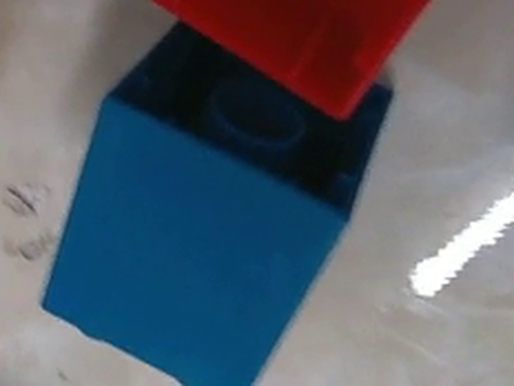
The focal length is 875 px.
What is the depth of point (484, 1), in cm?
11.3
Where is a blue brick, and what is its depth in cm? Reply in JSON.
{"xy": [211, 216], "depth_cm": 10.3}
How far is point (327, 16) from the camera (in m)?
0.098
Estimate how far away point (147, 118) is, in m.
0.099
